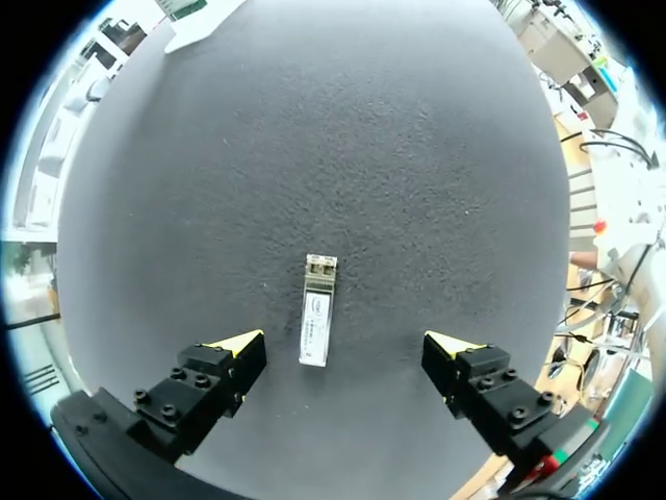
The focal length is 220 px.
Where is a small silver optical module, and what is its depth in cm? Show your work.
Pixel: (319, 266)
Opposite edges: (303, 309), (331, 312)
Apparent size = sqrt((331 - 303)^2 + (312 - 309)^2) = 28 px
True size ≈ 1.3 cm
Depth = focal length * true size / apparent size = 220 * 1.3 / 28 = 10.2 cm
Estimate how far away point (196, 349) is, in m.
0.068
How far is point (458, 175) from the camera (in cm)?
10.6
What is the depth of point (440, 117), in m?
0.106
